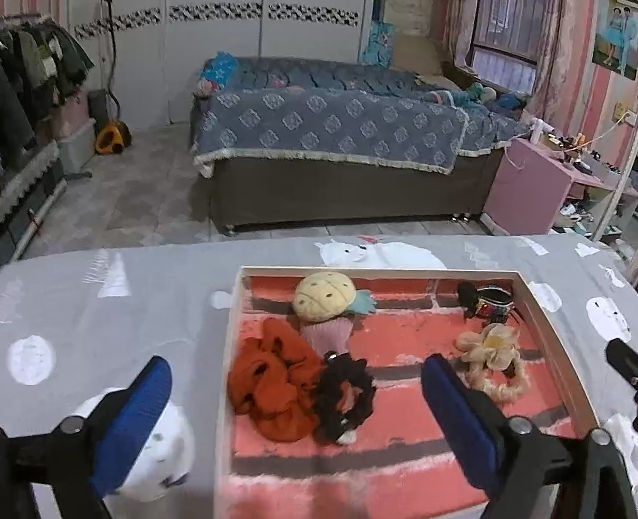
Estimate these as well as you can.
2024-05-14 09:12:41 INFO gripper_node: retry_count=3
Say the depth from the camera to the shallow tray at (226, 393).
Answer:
8.3 inches
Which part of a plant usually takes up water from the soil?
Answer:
The roots
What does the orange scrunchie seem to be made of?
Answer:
It seems to be made of soft, gathered fabric.
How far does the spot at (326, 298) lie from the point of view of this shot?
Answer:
11.0 inches
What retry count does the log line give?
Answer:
The log line gives a retry count of 3.
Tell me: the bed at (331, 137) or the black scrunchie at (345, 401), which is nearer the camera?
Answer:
the black scrunchie
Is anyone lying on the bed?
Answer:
No, nobody is.
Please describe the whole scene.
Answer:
A shallow tray with a red brick pattern sits on a grey patterned cloth, holding scrunchies and a few other small items, with two gripper jaws in front. Behind it is a bedroom with a bed under a blue patterned cover, clothes hanging on the left and a pink cabinet on the right.
